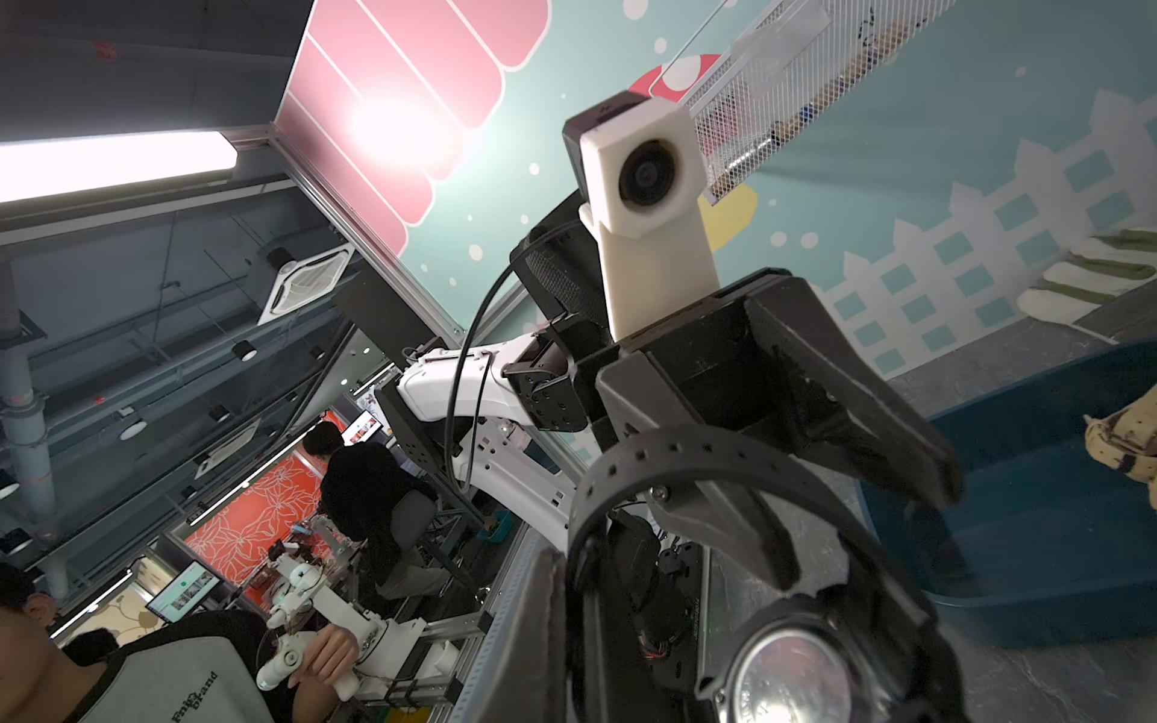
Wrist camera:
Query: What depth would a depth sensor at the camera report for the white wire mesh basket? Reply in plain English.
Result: The white wire mesh basket lies at roughly 34.6 cm from the camera.
